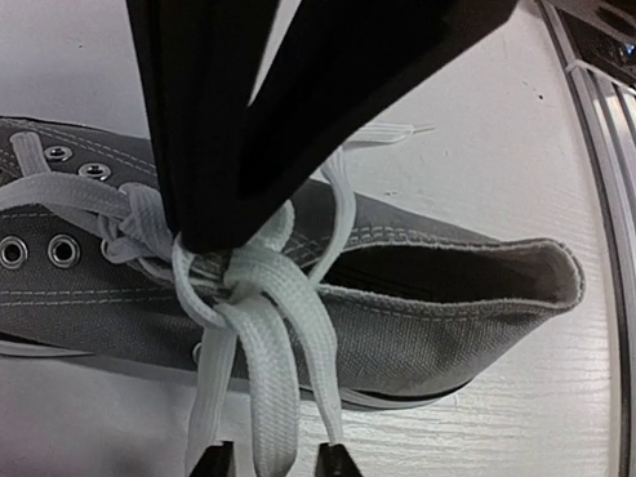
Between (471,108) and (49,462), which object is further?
(471,108)

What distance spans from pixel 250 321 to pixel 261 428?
0.073ft

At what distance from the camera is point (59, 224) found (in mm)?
109

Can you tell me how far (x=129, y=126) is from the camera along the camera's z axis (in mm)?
175

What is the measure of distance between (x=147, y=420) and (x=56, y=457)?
36 mm

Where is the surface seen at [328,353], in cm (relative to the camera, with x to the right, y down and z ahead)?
(0.2, 2.5, 9.3)

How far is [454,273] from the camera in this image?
0.12 m

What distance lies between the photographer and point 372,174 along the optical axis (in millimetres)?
197

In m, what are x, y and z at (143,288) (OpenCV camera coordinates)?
(-0.046, 0.013, 0.109)

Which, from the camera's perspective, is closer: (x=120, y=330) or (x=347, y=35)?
(x=347, y=35)

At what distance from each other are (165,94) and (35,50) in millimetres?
187

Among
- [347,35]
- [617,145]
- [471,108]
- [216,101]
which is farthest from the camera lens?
[617,145]

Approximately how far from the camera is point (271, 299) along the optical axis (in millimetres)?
87

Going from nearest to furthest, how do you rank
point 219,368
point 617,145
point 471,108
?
point 219,368 → point 471,108 → point 617,145

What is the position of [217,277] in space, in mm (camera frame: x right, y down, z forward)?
(-22, 9, 93)

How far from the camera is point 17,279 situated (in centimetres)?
10.2

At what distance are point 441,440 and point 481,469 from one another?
0.080ft

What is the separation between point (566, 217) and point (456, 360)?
0.15 metres

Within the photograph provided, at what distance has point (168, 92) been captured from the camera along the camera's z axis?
0.06 metres

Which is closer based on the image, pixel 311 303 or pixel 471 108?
pixel 311 303

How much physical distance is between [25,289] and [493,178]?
213 mm

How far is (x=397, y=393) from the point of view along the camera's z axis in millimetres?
127

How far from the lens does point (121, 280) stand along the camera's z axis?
0.357 feet
